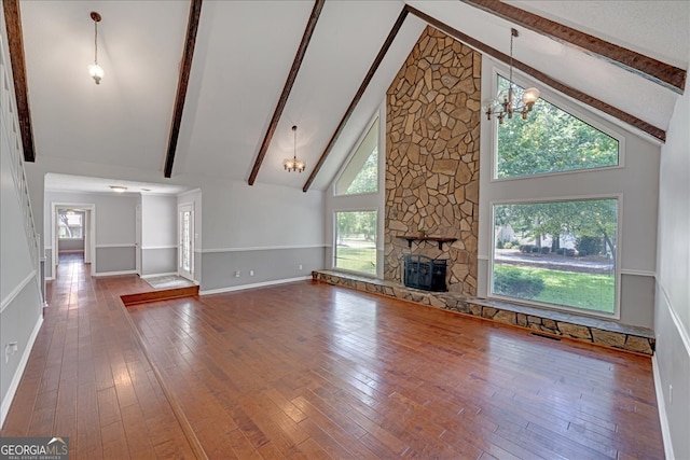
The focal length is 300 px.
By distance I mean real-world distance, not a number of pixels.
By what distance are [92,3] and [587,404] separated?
22.9 feet

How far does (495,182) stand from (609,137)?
1.64 meters

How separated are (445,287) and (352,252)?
120 inches

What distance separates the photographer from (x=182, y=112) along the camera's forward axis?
516 centimetres

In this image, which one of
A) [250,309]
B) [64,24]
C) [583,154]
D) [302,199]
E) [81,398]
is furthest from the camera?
[302,199]

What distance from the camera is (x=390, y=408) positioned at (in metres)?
2.64

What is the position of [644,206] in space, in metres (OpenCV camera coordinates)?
(4.10, -0.32, 4.07)

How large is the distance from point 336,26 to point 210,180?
420 cm

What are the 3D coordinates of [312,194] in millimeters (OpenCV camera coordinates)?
(-980, -1060, 8867)

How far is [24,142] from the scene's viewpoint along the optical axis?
15.3 feet

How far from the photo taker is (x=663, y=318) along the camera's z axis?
2895 mm

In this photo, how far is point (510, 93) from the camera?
11.9 feet

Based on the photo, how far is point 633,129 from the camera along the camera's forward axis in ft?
12.7

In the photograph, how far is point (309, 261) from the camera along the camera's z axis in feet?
29.2

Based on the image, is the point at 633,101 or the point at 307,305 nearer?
the point at 633,101

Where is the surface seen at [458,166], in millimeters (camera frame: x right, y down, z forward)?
(2279, -1275, 5965)

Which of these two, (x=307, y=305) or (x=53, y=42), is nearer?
(x=53, y=42)

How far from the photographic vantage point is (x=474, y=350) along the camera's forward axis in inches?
153

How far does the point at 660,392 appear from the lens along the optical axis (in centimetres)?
281

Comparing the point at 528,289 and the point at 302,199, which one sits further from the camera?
the point at 302,199

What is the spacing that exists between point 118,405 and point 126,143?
4753mm

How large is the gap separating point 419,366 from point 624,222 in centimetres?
362

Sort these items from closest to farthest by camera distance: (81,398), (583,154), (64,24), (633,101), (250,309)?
(81,398) → (633,101) → (64,24) → (583,154) → (250,309)
